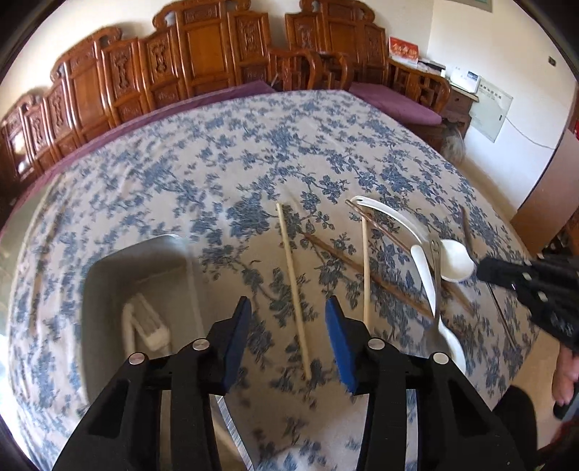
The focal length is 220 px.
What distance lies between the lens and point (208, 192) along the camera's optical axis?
0.282 m

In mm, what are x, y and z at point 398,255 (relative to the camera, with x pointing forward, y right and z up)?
(227, 122, -10)

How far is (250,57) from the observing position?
851 mm

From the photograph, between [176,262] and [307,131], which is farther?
[307,131]

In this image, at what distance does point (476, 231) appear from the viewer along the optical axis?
252 mm

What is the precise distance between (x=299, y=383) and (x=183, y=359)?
124 mm

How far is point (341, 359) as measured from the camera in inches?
2.96

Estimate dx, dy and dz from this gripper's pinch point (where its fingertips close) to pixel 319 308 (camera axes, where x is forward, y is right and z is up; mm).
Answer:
(64, 28, -21)

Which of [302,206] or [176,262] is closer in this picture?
[176,262]

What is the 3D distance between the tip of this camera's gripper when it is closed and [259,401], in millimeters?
94

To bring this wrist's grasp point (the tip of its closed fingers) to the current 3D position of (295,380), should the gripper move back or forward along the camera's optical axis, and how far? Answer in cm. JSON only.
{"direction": "forward", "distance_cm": 2.7}

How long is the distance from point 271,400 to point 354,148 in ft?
1.262

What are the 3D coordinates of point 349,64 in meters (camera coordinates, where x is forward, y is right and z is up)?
(0.575, 0.215, 0.649)

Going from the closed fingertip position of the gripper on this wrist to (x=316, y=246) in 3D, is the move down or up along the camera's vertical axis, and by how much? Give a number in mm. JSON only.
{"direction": "up", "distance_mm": 34}

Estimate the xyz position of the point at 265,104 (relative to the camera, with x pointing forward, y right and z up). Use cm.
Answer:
(48.0, -6.1, 36.1)

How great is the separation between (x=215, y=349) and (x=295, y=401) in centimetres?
11.6

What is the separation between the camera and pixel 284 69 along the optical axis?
0.758 metres

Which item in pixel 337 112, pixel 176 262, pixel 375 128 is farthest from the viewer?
pixel 337 112

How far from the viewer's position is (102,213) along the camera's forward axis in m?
0.265

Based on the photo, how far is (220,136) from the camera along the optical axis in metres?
0.376

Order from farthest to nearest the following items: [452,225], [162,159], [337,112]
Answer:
[337,112]
[162,159]
[452,225]

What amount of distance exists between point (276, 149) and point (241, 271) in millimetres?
225

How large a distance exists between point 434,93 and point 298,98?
0.979 metres

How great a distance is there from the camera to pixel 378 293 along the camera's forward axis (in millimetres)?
202

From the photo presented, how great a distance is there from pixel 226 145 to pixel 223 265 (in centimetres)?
24.4

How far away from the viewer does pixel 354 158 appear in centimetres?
33.3

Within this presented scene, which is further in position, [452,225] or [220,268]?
[452,225]
